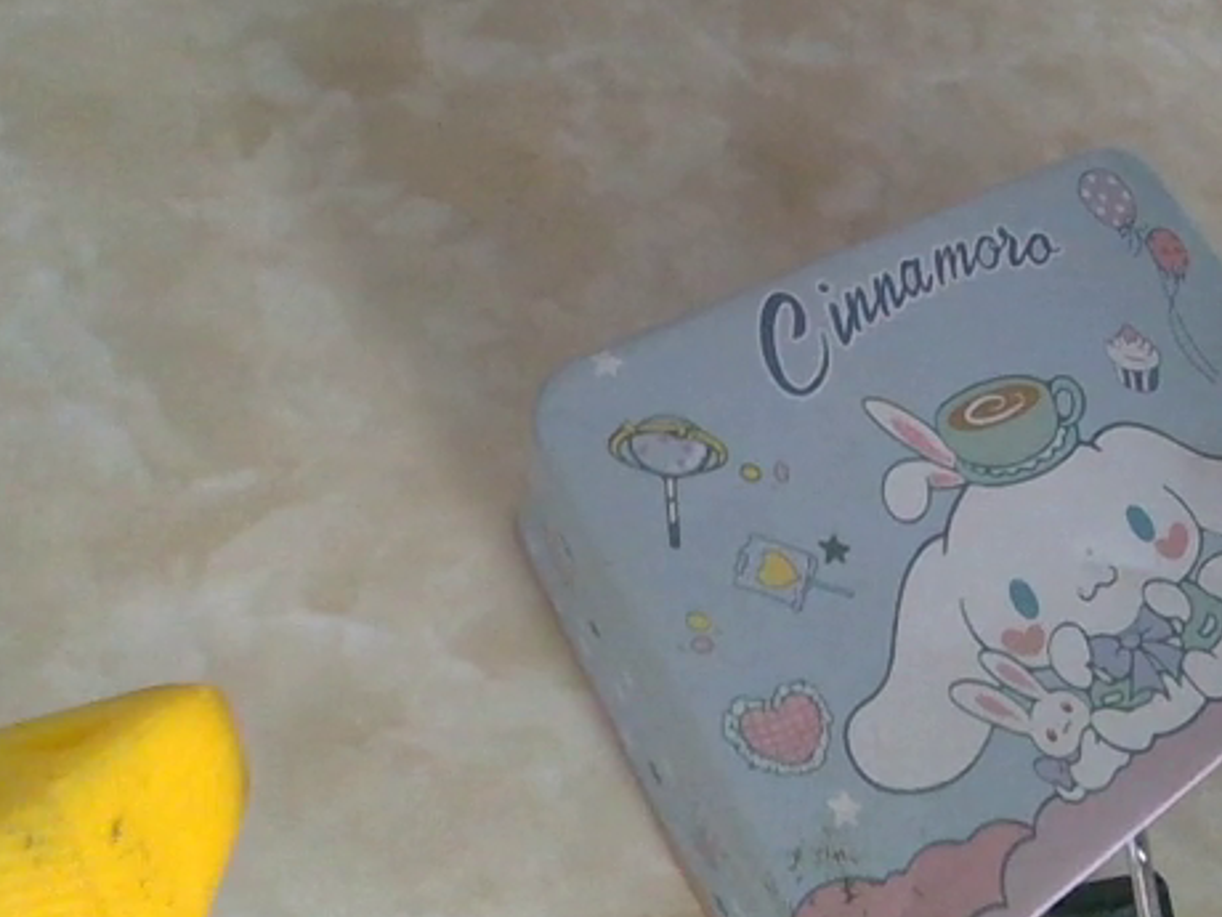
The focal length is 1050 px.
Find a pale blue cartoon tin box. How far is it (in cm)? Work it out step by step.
Pixel: (933, 548)
Opposite edges: (751, 293), (1140, 828)
Apparent size = sqrt((1140 - 751)^2 + (828 - 293)^2) = 661 px
True size ≈ 12.7 cm
Depth = focal length * true size / apparent size = 1050 * 12.7 / 661 = 20.2 cm
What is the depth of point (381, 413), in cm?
26.4
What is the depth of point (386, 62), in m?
0.31
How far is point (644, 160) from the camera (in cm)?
31.8
